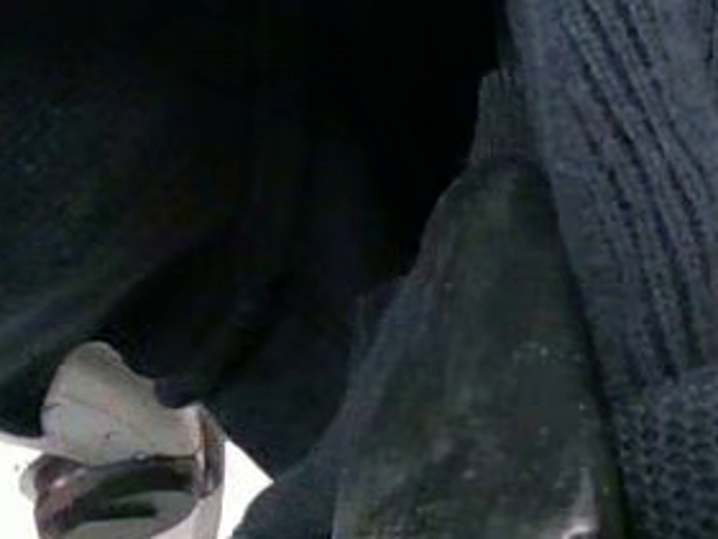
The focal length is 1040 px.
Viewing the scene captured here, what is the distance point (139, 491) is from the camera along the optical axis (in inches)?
18.21

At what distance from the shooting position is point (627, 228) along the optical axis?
59 millimetres

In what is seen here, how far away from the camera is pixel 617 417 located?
0.057 m

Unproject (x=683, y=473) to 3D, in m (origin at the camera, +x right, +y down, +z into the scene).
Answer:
(0.018, 0.011, 0.055)

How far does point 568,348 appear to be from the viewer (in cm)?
5.8

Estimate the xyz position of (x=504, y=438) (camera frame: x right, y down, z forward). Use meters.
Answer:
(0.008, 0.009, 0.055)

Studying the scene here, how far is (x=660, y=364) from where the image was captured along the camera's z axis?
0.192 feet

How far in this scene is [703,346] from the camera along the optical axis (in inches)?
2.30

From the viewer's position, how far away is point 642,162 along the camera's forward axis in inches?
2.32

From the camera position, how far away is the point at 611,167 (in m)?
0.060

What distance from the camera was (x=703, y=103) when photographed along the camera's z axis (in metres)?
0.060
